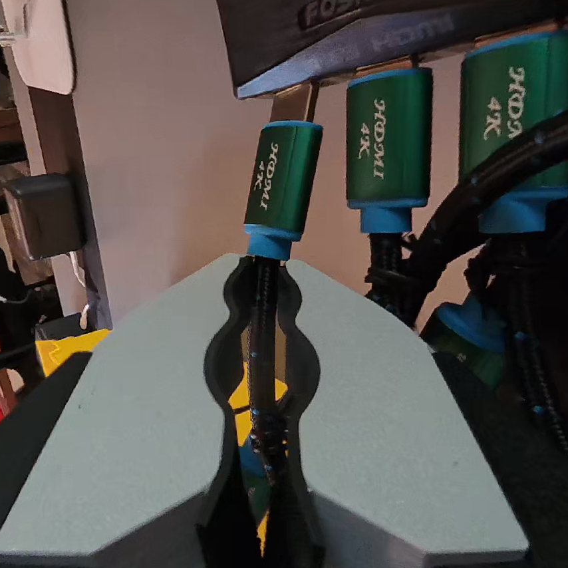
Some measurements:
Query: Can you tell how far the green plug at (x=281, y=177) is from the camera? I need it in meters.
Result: 0.126
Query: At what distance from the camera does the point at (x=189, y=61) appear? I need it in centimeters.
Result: 31.1
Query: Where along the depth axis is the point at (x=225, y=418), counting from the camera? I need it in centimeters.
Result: 8.0
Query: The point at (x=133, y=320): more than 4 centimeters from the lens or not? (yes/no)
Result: Yes.
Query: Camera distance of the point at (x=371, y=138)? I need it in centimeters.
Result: 11.3
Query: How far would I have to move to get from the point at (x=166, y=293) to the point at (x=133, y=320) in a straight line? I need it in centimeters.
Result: 1.1
